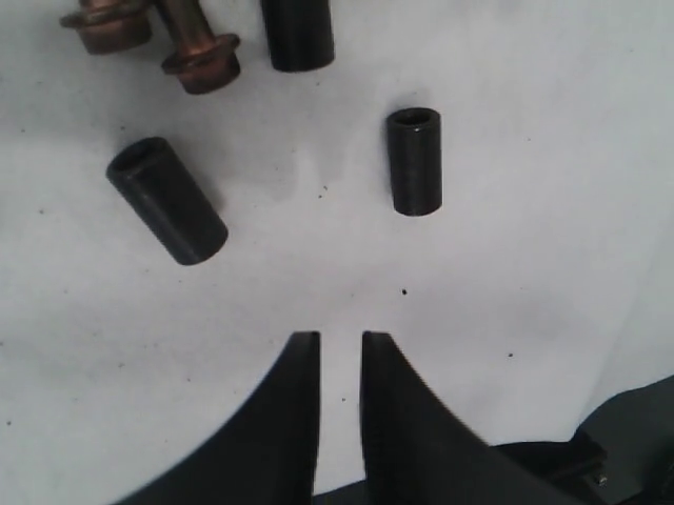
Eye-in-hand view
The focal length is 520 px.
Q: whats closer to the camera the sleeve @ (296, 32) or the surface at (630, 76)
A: sleeve @ (296, 32)
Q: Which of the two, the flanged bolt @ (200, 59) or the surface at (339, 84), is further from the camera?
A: surface at (339, 84)
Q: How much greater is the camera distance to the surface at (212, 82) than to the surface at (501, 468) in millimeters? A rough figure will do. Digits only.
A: 60
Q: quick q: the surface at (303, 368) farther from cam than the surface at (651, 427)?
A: no
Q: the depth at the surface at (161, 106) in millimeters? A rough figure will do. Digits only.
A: 139
